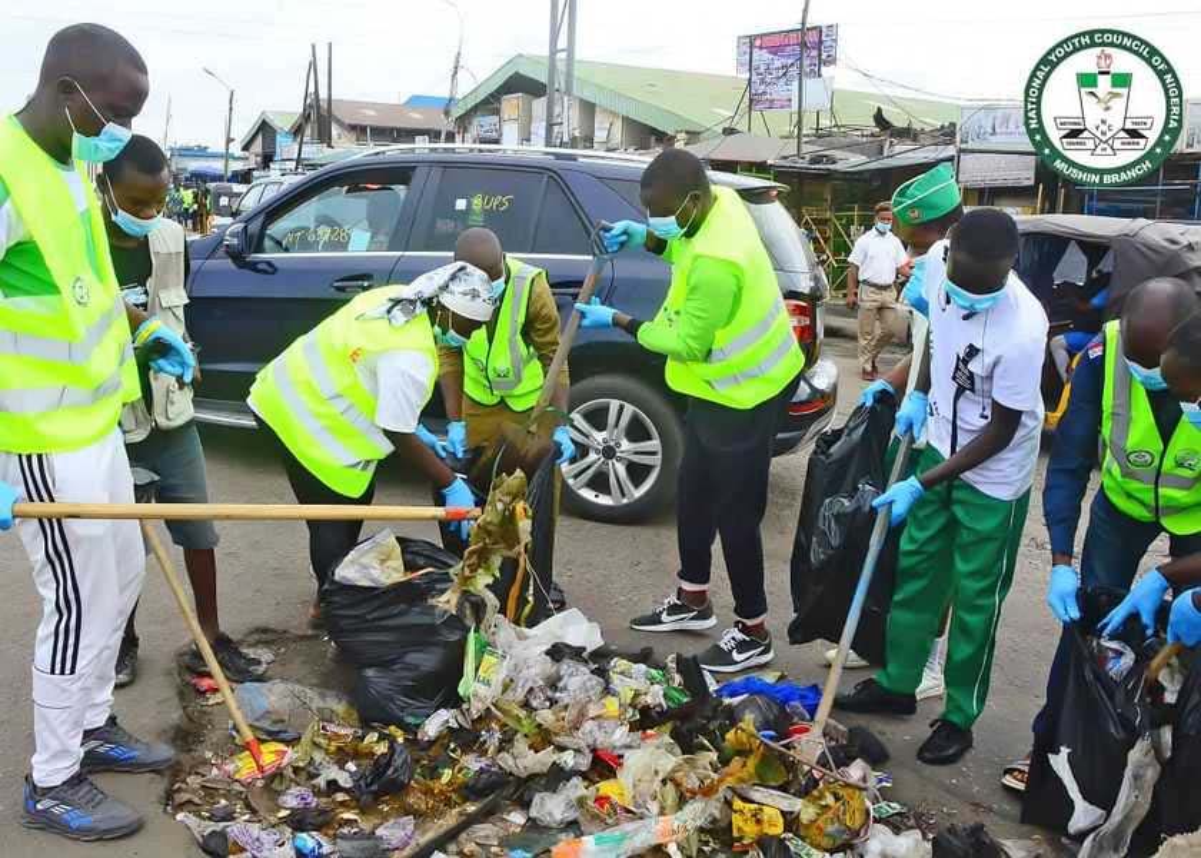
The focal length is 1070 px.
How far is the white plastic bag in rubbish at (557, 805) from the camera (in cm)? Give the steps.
Edges: (528, 816), (587, 792)
True size ≈ 17.7 cm
Size in the image = √((587 − 528)² + (816 − 792)²) = 64 px
Distance from the camera = focal length × true size / size in the image = 1070 × 17.7 / 64 = 295.9 cm
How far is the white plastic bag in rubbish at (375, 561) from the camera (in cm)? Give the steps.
Edges: (333, 580), (402, 551)
True size ≈ 24.5 cm
Size in the image = √((402 − 333)² + (580 − 551)²) = 75 px
Distance from the camera = focal length × true size / size in the image = 1070 × 24.5 / 75 = 349.5 cm
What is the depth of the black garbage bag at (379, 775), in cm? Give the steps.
Edges: (411, 748), (360, 801)
True size ≈ 21.1 cm
Size in the image = √((411 − 360)² + (801 − 748)²) = 74 px
Distance from the camera = focal length × true size / size in the image = 1070 × 21.1 / 74 = 305.1 cm
